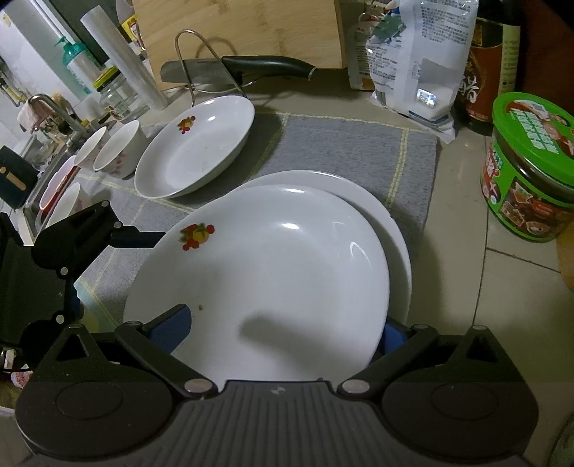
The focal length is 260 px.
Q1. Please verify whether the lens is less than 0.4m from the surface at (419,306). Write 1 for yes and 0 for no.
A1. 1

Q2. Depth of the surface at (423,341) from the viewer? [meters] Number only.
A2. 0.076

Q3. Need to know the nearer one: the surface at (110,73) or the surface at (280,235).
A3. surface at (280,235)

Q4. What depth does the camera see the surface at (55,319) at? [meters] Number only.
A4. 0.136

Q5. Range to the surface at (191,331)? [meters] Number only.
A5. 0.167

